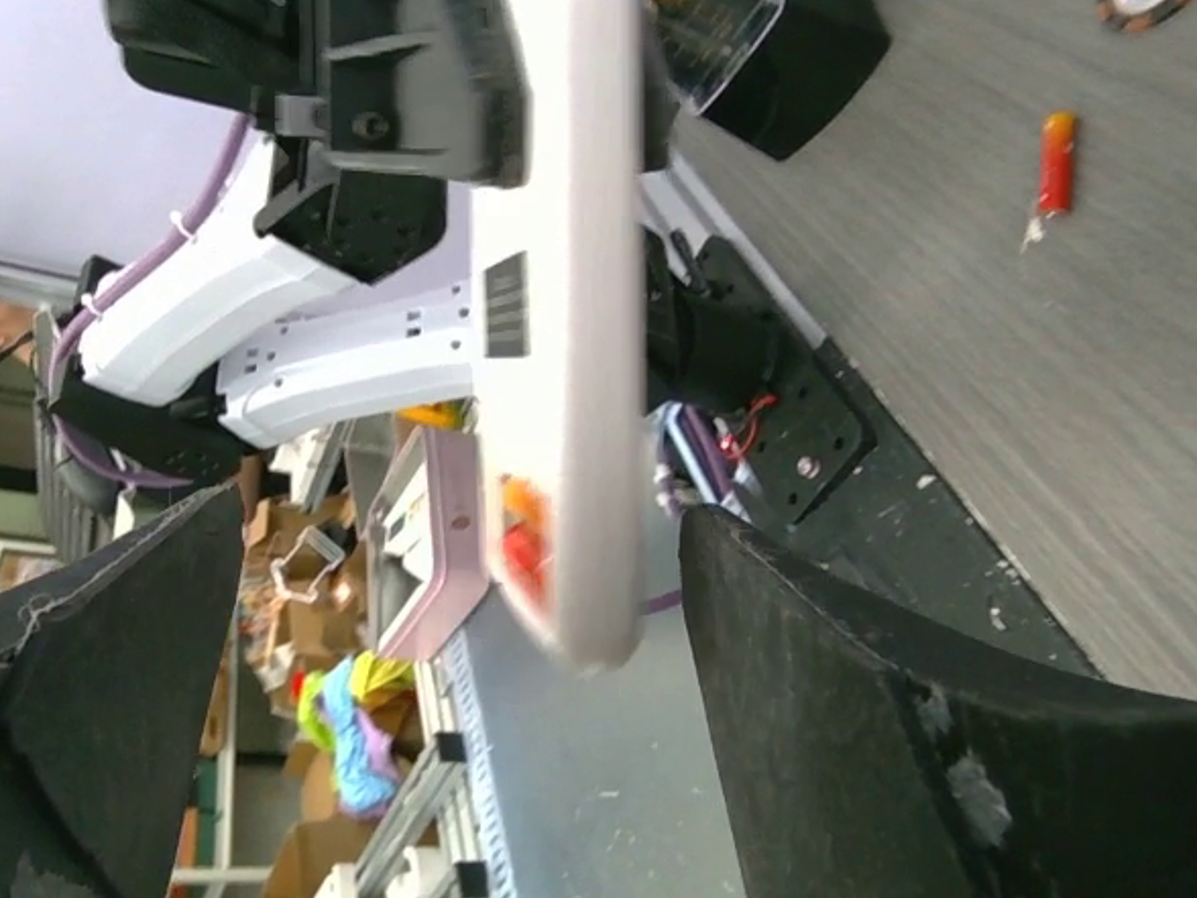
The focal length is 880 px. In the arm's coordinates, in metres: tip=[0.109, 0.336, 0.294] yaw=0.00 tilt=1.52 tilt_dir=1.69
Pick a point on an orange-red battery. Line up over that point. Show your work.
Orange-red battery: at (1061, 125)
Going straight down, the gripper lands at: (514, 524)
Gap right in the image ~ 0.002 m
Gap up in the image ~ 0.225 m
Image right, in the arm's axes = (cos(yaw), sin(yaw)) = (cos(0.00), sin(0.00)) = (1.000, 0.000)
Image up, in the arm's axes = (-sin(yaw), cos(yaw)) = (0.000, 1.000)
Move = gap right * image right + gap up * image up = 0.002 * (1.000, 0.000) + 0.225 * (0.000, 1.000) = (0.002, 0.225) m
Target = tip + move = (0.109, 0.336) + (0.002, 0.225) = (0.111, 0.561) m
Distance to move = sqrt(0.002**2 + 0.225**2) = 0.225 m
Lined up before moving (within 0.02 m)? 0.225 >= 0.02, so no
